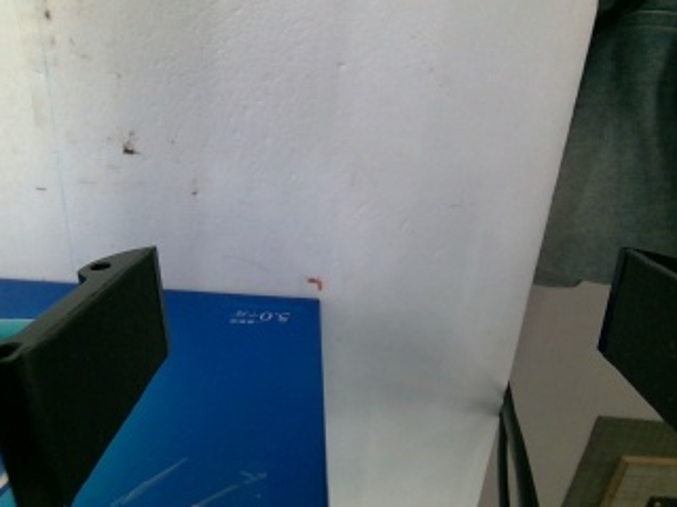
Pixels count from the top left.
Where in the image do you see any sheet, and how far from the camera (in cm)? 339,159, 27cm
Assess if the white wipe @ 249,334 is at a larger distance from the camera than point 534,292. This photo doesn't show any white wipe.
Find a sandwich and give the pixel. I can't tell, because I don't see any sandwich.
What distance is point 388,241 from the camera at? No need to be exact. approx. 29cm
